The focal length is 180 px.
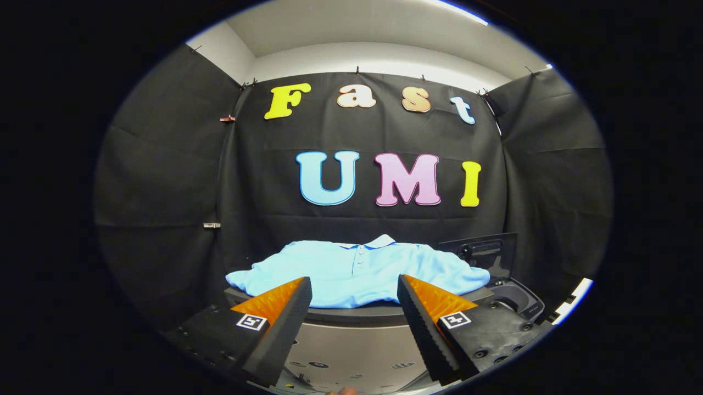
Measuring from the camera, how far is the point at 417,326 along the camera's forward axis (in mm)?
75

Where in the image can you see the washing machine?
[513,299]

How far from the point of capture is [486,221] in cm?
89.1

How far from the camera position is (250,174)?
868 mm

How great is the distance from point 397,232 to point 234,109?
137.0 cm

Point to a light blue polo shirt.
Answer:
(357, 271)

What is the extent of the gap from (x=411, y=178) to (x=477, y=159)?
0.499 metres

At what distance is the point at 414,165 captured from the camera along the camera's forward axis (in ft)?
2.935

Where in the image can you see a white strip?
(574, 299)

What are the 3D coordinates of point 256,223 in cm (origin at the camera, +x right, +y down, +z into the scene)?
(-54.2, 11.4, 88.8)

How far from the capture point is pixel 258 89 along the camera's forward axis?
861mm

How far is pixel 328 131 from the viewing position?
886mm

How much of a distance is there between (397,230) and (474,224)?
48.7cm

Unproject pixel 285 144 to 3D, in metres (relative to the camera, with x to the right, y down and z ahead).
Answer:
(-0.375, -0.382, 0.878)

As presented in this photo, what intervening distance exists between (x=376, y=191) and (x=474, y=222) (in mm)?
631

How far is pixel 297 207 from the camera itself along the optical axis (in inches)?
35.02

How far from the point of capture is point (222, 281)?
782 mm
